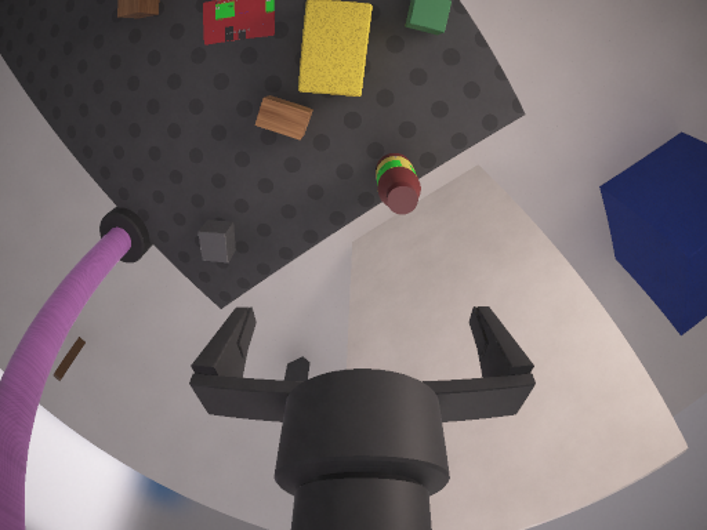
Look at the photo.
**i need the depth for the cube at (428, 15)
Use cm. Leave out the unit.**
26.8

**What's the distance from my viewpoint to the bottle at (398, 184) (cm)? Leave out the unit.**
31.8

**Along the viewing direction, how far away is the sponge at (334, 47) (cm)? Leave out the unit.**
29.0

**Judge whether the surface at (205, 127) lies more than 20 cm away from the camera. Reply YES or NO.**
YES

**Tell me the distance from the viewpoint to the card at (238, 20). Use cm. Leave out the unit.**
29.7

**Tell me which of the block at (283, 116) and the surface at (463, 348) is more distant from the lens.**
surface at (463, 348)

